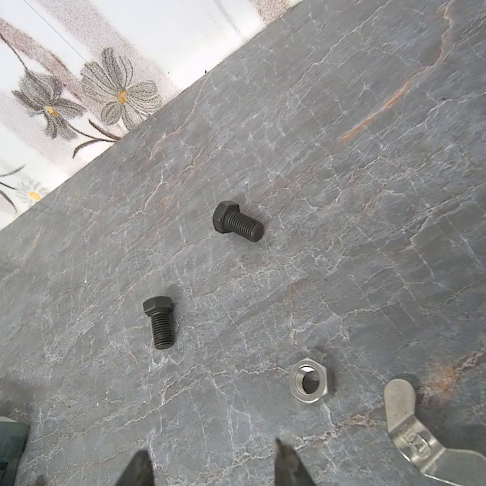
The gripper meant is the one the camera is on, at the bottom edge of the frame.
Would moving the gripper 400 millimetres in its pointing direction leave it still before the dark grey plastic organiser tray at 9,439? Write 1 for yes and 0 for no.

0

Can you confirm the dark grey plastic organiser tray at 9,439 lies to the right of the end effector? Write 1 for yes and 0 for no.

0

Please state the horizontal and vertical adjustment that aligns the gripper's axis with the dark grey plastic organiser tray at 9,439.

left by 217 millimetres, down by 229 millimetres

